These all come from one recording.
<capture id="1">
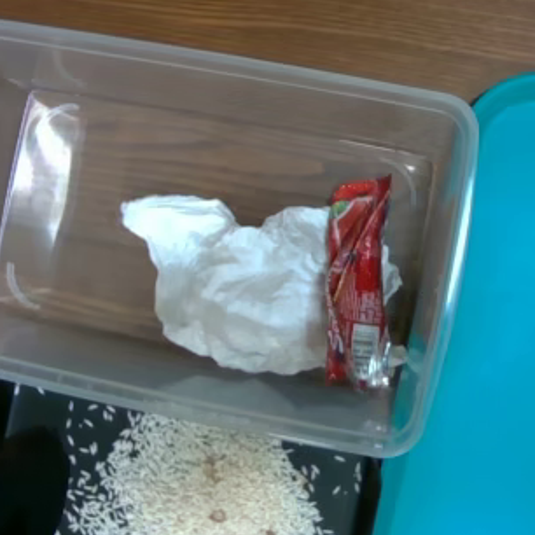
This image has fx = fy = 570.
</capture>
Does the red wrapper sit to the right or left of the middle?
right

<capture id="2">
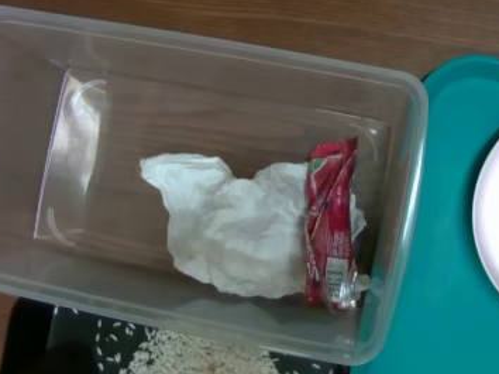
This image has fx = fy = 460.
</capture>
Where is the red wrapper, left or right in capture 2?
right

